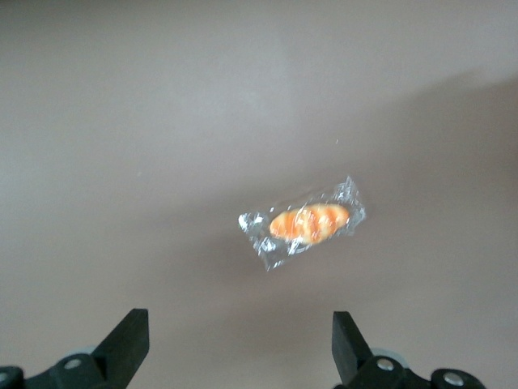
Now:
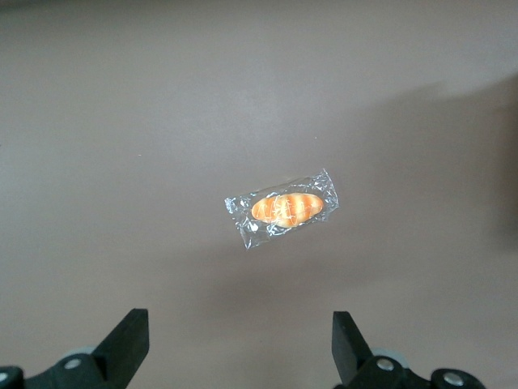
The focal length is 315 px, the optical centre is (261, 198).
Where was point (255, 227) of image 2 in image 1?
[275, 245]
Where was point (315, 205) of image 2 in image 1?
[340, 218]
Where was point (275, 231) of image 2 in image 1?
[297, 248]
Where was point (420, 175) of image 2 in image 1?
[454, 176]
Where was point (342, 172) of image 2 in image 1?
[368, 178]
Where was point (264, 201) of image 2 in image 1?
[284, 216]
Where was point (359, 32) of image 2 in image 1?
[385, 15]
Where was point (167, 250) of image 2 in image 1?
[178, 276]
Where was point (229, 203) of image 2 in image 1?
[244, 221]
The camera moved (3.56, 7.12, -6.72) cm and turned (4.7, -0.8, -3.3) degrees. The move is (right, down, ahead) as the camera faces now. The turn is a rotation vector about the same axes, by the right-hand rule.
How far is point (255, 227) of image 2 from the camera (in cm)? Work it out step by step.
In image 1: (275, 245)
Lens distortion: small
Corrected for the turn = (275, 245) rotated by (-4.7, 0.8, 3.3) degrees = (276, 273)
Disparity in y = 273 − 227 = 46 px
Pixels from centre = 273 − 198 = 75 px
Depth = (focal length × move down − pixels from centre × move ahead) / disparity = (315 × 7.12 − 75 × (-6.72)) / 46 = (2242.8 − (-504)) / 46 = 2746.8 / 46 = 59.7 cm
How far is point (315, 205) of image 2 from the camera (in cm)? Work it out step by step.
In image 1: (340, 218)
Lens distortion: small
Corrected for the turn = (340, 218) rotated by (-4.7, 0.8, 3.3) degrees = (343, 249)
Disparity in y = 249 − 205 = 44 px
Pixels from centre = 249 − 198 = 51 px
Depth = (focal length × move down − pixels from centre × move ahead) / disparity = (315 × 7.12 − 51 × (-6.72)) / 44 = (2242.8 − (-342.72)) / 44 = 2585.52 / 44 = 58.8 cm
